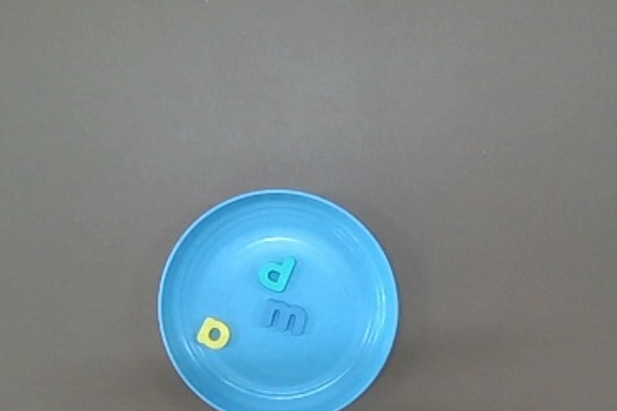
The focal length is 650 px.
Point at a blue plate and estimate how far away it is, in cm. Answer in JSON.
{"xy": [276, 298], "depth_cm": 54.9}
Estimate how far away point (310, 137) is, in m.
0.536
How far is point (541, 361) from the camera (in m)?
0.567
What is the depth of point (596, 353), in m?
0.567
